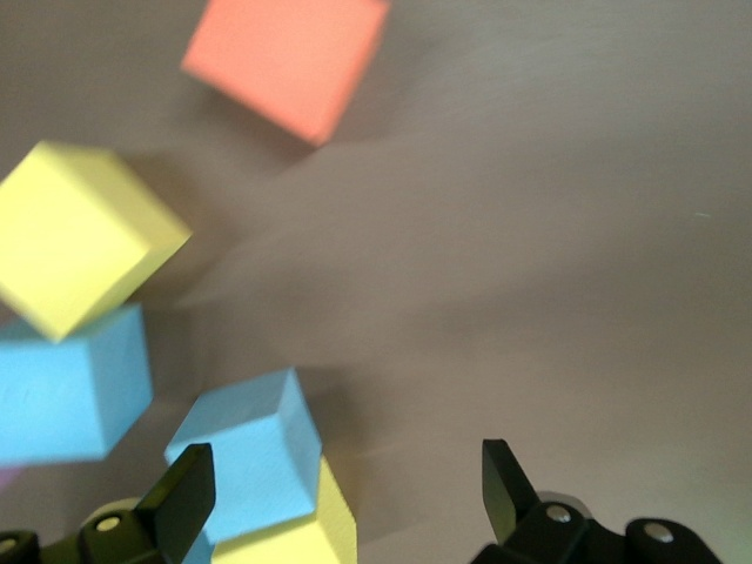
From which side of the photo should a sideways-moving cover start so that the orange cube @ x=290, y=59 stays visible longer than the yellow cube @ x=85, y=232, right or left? Left
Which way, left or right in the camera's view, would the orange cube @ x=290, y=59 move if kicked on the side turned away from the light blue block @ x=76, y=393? Left
